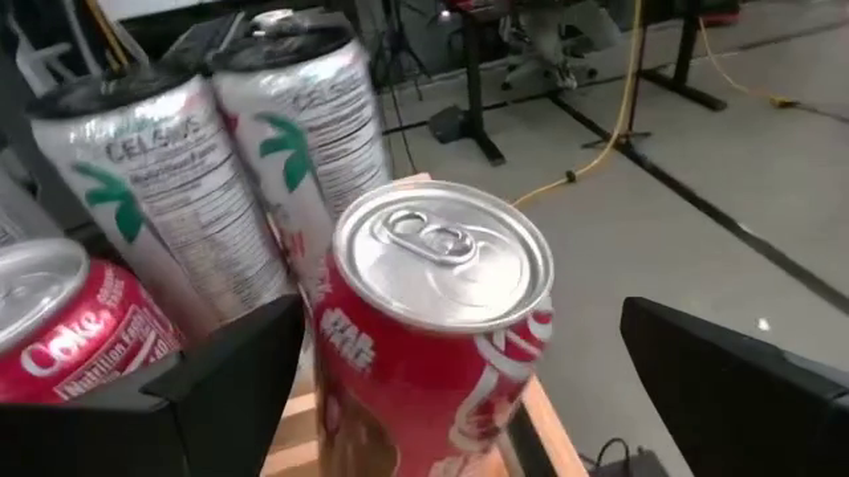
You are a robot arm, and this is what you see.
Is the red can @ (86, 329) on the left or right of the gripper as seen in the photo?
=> That's left.
